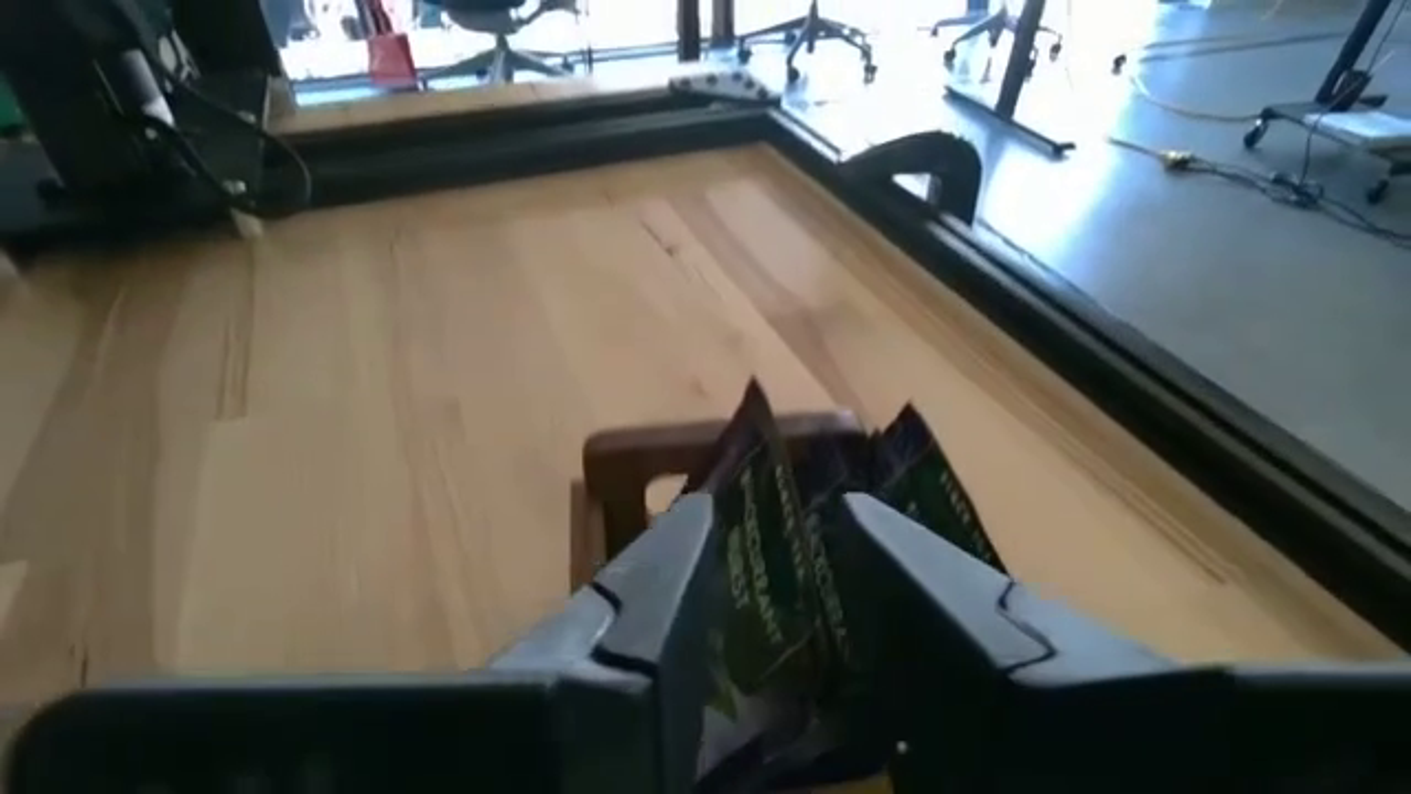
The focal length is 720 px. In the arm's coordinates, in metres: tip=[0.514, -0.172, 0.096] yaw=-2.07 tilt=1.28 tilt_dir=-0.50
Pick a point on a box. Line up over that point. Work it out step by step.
Box: at (627, 459)
Going straight down, the gripper lands at: (783, 587)
Offset right in the picture ≈ -0.032 m
Offset up in the picture ≈ 0.049 m
Picture right, in the arm's axes = (cos(yaw), sin(yaw)) = (cos(-2.07), sin(-2.07)) = (-0.479, -0.878)
Picture up, in the arm's axes = (-sin(yaw), cos(yaw)) = (0.878, -0.479)
Move = offset right × picture right + offset up × picture up = -0.032 × (-0.479, -0.878) + 0.049 × (0.878, -0.479) = (0.058, 0.005) m
Target = tip + move = (0.514, -0.172) + (0.058, 0.005) = (0.572, -0.167) m
Distance to move = √(0.058² + 0.005²) = 0.058 m
Lined up already (within 0.02 m)? 0.058 ≥ 0.02, so no
